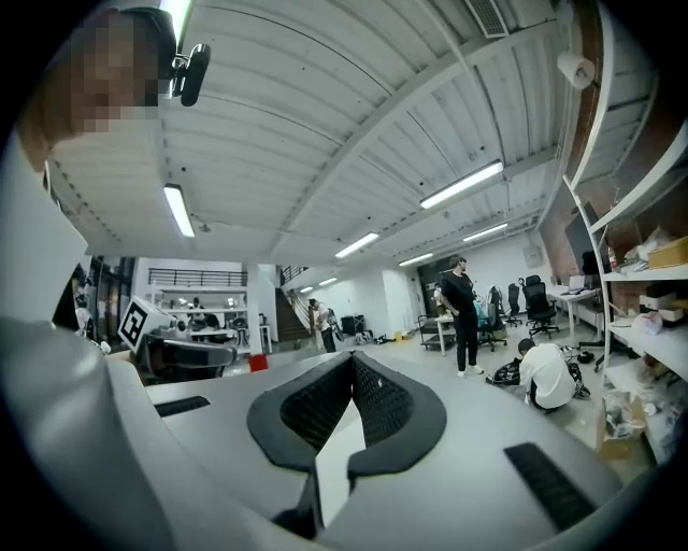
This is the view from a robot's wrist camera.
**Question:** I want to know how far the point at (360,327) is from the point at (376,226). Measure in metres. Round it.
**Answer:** 3.64 metres

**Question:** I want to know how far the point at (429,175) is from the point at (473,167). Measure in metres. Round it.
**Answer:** 0.71 metres

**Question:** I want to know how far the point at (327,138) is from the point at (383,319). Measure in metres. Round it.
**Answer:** 4.95 metres

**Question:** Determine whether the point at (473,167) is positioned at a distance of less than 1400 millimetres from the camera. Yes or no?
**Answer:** No

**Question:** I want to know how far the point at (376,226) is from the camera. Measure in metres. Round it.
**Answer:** 3.54 metres

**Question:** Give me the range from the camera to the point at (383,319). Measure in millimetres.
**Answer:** 5183 millimetres

